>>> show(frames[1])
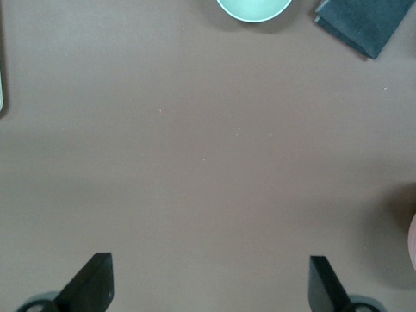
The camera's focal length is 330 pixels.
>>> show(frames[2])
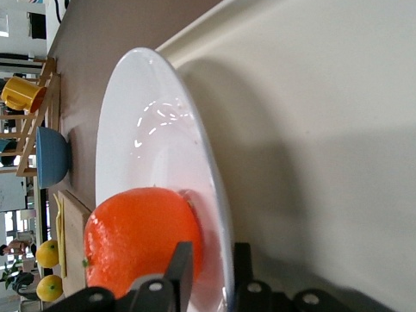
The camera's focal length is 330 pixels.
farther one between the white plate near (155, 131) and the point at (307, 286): white plate near (155, 131)
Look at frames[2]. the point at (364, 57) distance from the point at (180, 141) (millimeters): 137
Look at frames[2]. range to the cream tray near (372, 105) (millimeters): 104
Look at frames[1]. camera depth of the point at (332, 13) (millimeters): 460
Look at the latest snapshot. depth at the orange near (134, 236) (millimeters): 177
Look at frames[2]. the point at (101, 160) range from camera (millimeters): 309
